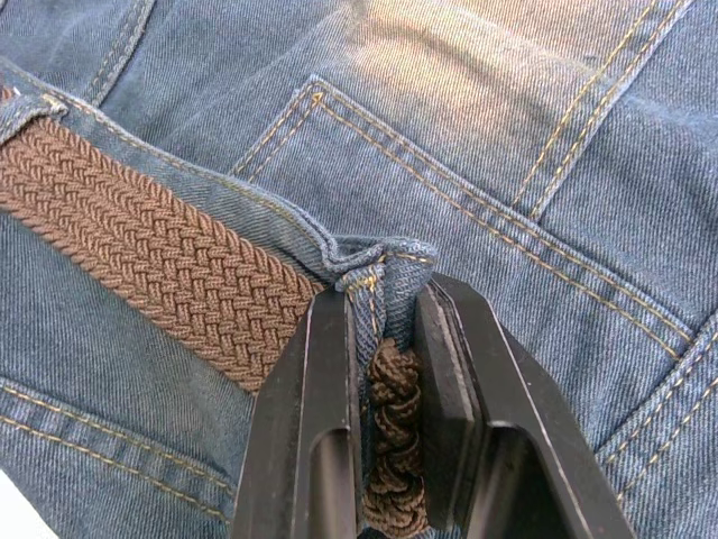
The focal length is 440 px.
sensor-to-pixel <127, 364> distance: 114 mm
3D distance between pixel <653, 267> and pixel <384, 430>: 86 mm
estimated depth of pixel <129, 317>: 116 mm
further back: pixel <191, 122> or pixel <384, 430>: Pixel <191, 122>
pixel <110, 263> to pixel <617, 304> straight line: 125 mm
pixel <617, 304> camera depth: 107 mm
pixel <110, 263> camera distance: 107 mm
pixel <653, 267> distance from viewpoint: 112 mm
